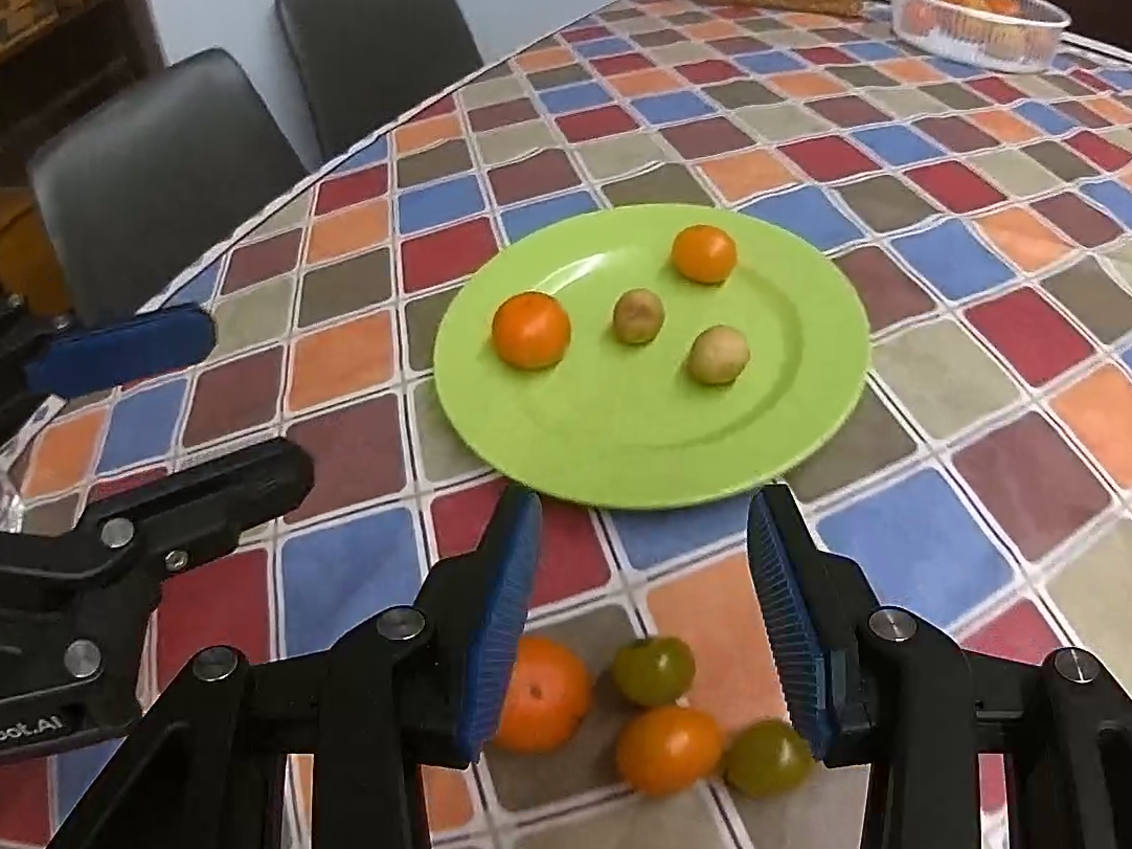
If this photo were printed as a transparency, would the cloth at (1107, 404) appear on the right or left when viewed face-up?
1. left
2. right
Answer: 2. right
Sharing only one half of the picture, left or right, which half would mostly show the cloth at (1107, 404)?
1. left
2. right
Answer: 2. right
